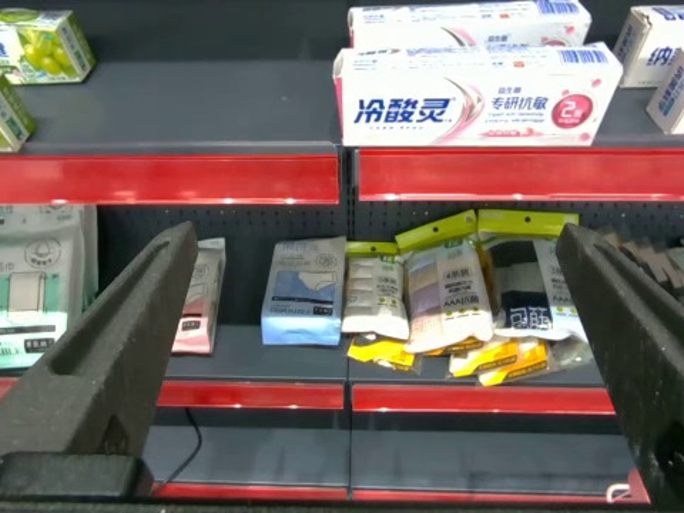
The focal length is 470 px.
Find the distance between the surface at x=398, y=489 and the surface at x=428, y=138. In mm, please. -> 810 millimeters
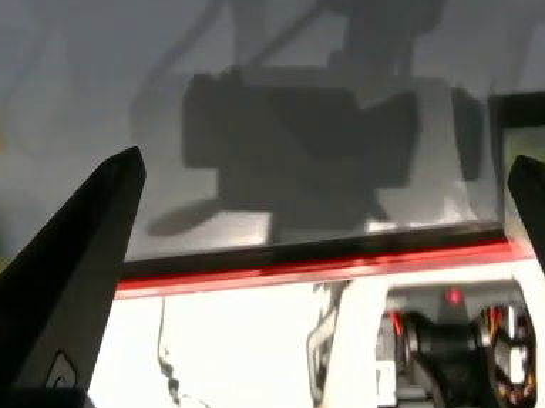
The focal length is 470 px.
Find the distance between the surface at x=263, y=103 and the surface at x=26, y=127. In mm, please. -> 95 millimeters
